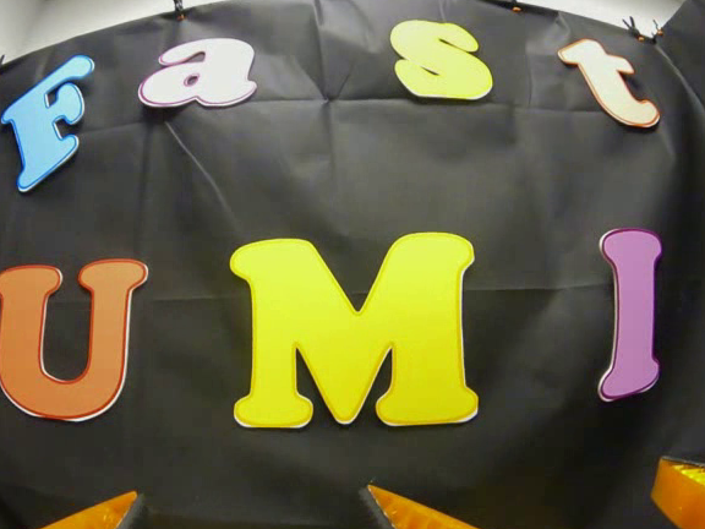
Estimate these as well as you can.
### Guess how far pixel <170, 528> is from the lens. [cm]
about 38 cm

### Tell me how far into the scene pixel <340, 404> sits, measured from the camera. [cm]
about 46 cm

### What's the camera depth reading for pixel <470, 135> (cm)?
about 58 cm

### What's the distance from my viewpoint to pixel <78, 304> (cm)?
about 45 cm

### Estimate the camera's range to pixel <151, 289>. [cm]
about 47 cm

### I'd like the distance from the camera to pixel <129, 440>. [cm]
about 41 cm

